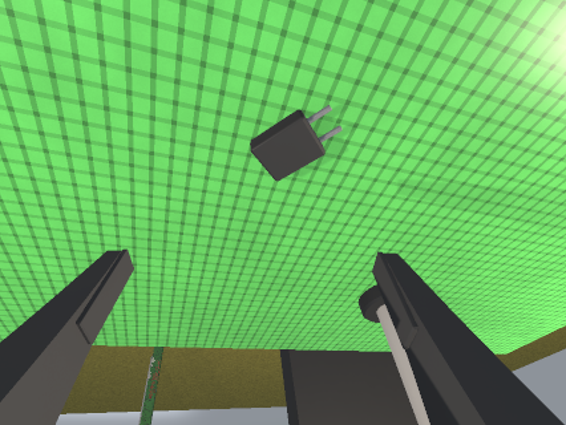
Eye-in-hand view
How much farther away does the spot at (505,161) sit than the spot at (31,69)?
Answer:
by 0.107 m
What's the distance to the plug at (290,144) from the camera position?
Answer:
It's 0.210 m away.
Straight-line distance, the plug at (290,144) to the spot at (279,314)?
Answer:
About 0.293 m.
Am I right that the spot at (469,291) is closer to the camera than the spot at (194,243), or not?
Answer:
no
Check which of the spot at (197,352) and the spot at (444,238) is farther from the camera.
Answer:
The farther one is the spot at (197,352).
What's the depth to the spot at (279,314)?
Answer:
I'd estimate 0.424 m.
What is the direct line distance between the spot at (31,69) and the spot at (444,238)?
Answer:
I get 0.400 m.
